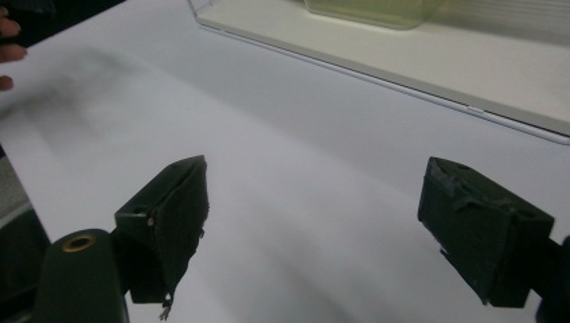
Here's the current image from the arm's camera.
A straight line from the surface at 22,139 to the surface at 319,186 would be 30.9 centimetres long.
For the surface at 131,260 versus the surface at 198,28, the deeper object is the surface at 198,28.
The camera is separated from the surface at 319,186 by 19.1 centimetres.
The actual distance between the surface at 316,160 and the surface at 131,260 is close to 15.2 centimetres.
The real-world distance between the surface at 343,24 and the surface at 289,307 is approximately 25.7 centimetres.
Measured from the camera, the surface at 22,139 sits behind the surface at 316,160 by 8.9 centimetres.
